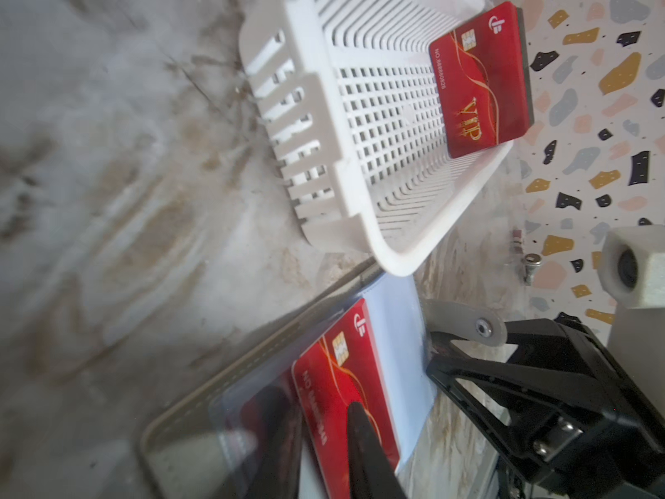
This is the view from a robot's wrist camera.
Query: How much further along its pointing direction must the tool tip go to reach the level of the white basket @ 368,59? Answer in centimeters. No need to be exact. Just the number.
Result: 13
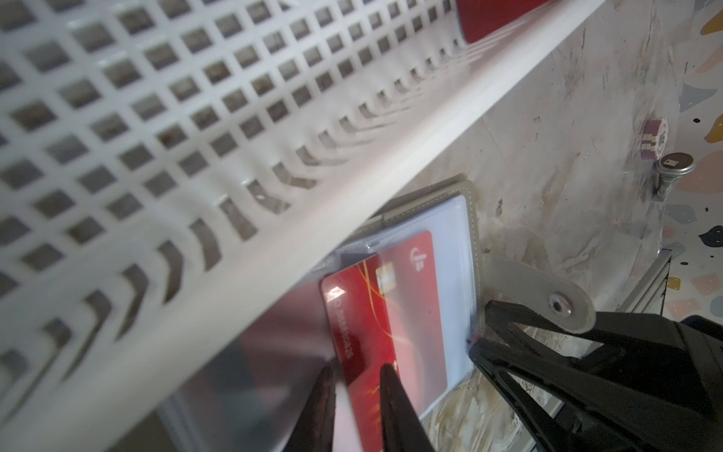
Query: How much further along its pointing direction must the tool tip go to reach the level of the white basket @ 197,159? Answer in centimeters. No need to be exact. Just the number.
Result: 1
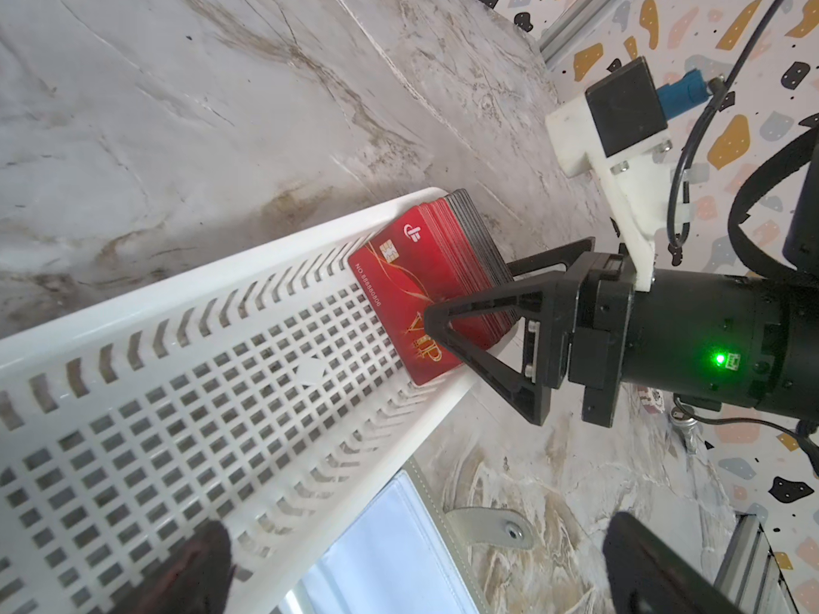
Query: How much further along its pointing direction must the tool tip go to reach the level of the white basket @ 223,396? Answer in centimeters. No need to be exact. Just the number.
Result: 8
